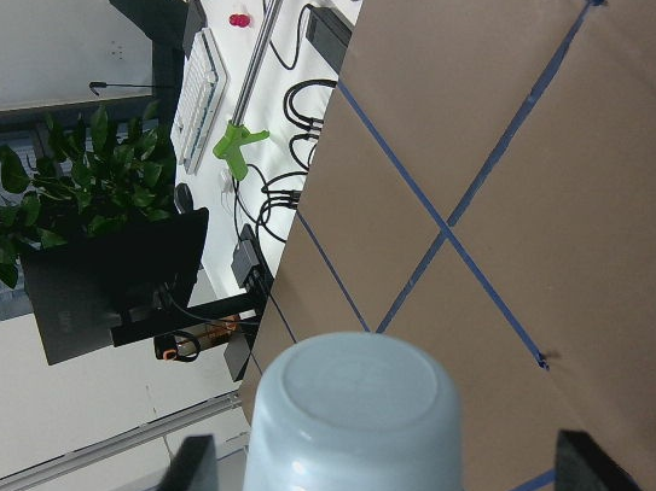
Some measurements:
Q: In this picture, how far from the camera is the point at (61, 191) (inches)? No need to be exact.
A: Estimated at 113 inches.
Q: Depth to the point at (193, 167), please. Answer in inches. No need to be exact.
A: Close to 58 inches.
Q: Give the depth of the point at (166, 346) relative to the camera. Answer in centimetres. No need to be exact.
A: About 136 centimetres from the camera.
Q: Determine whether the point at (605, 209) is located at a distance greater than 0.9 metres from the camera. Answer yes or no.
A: No.
